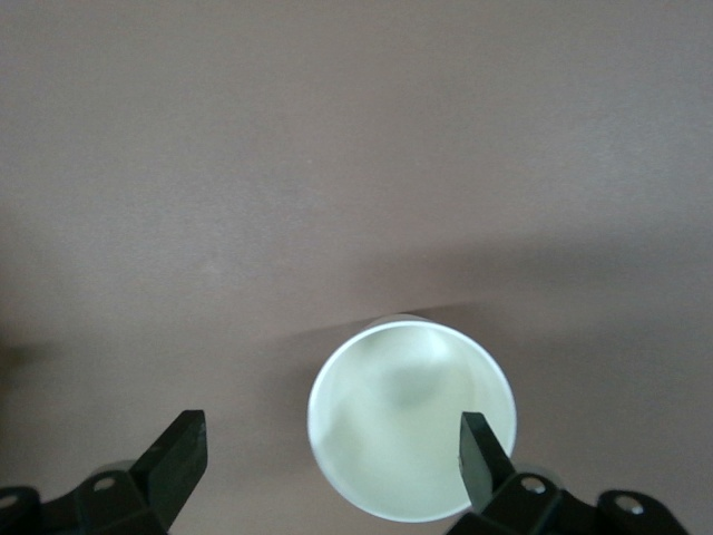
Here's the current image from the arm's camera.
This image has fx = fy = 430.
Question: I'd like the distance from the camera to pixel <234, 167>. Write numbers in words.
Answer: twenty-four centimetres

Question: What depth does the camera see pixel <47, 58> at? Write numbers in words.
Answer: twenty-four centimetres

Question: I need the actual distance from pixel <21, 110> to pixel <47, 58>, not the on-screen one. Write numbers in words.
Answer: three centimetres

Question: i need the depth for pixel <495, 94>
Write numbers in words.
Answer: twenty-three centimetres

